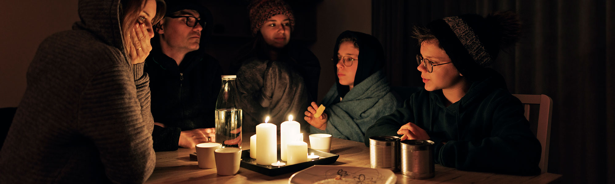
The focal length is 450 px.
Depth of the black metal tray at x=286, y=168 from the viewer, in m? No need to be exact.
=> I'd estimate 1.22 meters.
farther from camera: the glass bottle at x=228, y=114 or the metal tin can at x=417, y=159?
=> The glass bottle, by depth.
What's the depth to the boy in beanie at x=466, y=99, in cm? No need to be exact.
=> It's roughly 144 centimeters from the lens.
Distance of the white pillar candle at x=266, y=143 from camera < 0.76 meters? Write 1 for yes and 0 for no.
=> 0
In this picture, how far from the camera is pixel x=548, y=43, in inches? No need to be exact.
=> 88 inches or so.
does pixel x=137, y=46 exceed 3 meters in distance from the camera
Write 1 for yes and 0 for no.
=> 0
